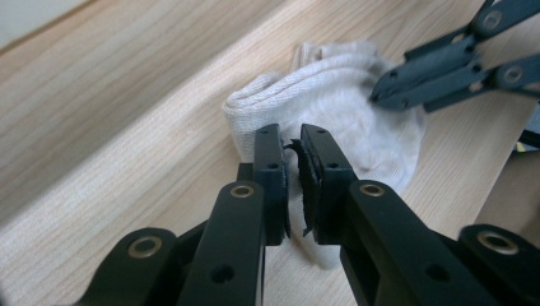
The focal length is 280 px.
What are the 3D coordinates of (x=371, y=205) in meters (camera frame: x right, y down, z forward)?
(0.024, 0.013, 0.066)

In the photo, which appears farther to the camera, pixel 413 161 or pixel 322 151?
pixel 413 161

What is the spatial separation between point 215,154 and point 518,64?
11.9cm

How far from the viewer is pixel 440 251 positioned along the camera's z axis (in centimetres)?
5.2

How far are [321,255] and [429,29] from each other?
15.4 cm

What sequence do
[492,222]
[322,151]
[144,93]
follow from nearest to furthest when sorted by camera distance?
[322,151] < [144,93] < [492,222]

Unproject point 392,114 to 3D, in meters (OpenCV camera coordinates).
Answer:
(0.058, -0.019, 0.131)

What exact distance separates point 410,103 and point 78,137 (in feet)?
0.42

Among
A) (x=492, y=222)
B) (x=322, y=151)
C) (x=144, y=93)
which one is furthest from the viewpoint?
(x=492, y=222)

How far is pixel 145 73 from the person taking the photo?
0.11 metres

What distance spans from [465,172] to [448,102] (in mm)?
82

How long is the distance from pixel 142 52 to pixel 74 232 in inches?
2.83

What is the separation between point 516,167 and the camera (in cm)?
20.2

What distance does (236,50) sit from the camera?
0.12 metres

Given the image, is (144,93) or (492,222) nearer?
(144,93)

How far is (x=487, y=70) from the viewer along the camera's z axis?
0.344 feet

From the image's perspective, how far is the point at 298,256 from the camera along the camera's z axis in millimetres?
126

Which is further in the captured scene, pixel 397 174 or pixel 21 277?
pixel 397 174

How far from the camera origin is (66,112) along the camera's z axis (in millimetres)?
99

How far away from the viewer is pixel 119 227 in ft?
0.33

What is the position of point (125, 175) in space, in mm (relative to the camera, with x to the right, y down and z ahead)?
(-55, 8, 104)

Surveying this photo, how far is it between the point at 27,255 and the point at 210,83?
8.9 centimetres

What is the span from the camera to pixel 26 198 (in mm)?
93
